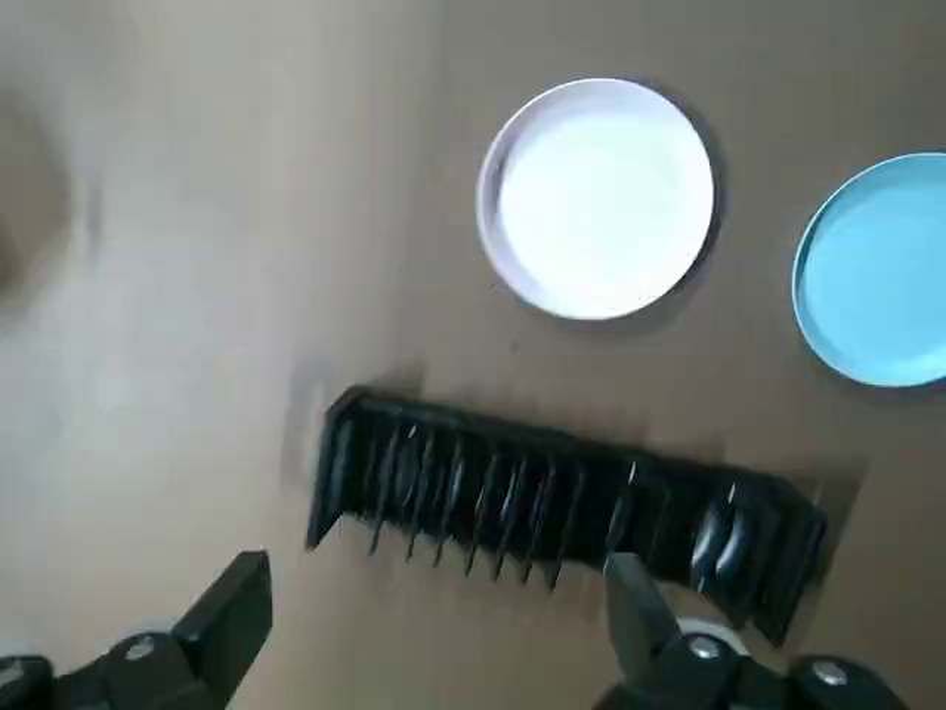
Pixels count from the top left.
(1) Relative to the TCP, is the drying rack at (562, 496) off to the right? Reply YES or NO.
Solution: YES
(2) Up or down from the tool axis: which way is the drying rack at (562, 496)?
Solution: down
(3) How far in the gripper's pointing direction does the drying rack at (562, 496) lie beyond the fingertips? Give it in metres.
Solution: about 0.315 m
